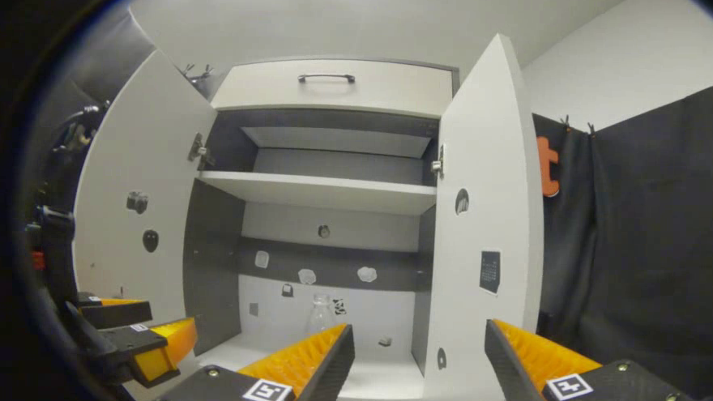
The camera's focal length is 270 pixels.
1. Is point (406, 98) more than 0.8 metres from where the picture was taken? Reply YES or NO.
NO
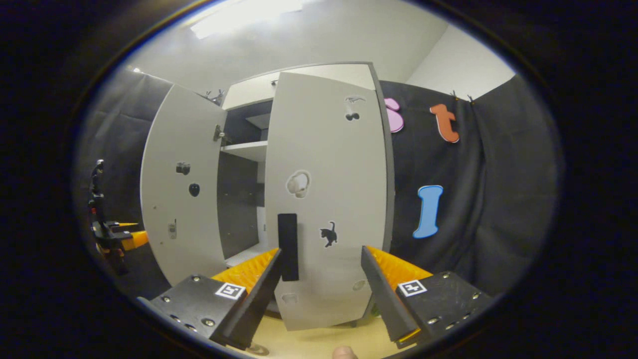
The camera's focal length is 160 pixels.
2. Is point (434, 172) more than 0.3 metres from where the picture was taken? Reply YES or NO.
YES
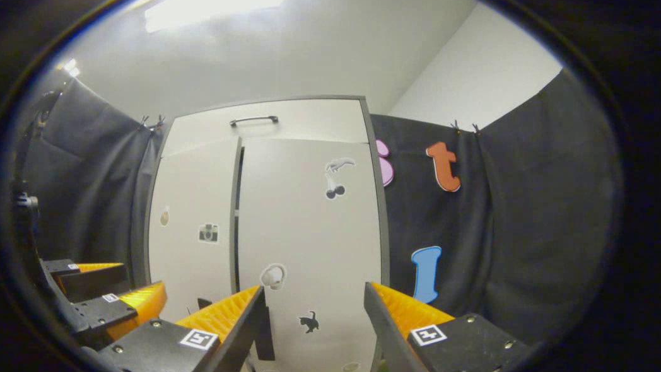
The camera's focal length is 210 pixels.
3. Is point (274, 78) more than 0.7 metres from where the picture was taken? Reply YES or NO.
YES
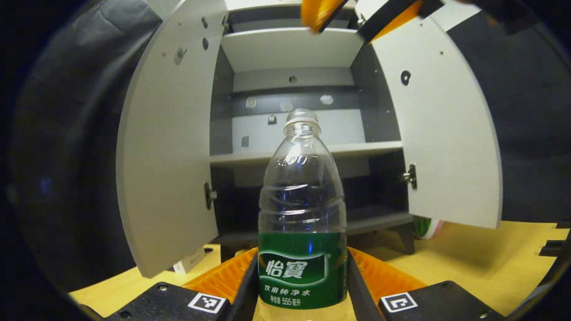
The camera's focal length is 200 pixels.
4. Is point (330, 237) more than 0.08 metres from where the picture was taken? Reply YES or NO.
YES
